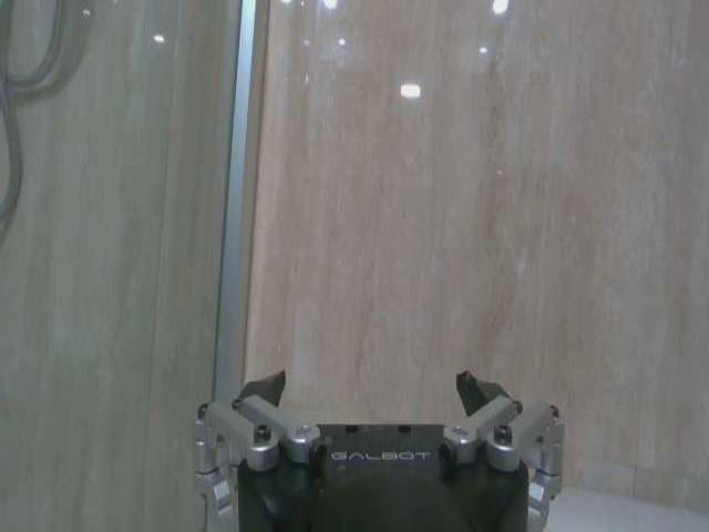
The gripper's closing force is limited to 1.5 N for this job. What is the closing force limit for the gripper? The closing force limit is 1.5 N.
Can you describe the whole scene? A black and silver gripper reaches in from the bottom edge with its fingers apart and nothing between them. Behind it is a shiny beige surface with faint vertical streaks and bright light reflections, divided by a slightly slanted metal strip. To the left of the strip the surface looks greener, and a grey hose or cable hangs near the upper left corner.
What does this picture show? A two-fingered robot gripper faces a glossy, beige, streaked wall-like surface with a metal strip running up it.
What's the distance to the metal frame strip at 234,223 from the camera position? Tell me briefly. Approximately 522 millimeters.
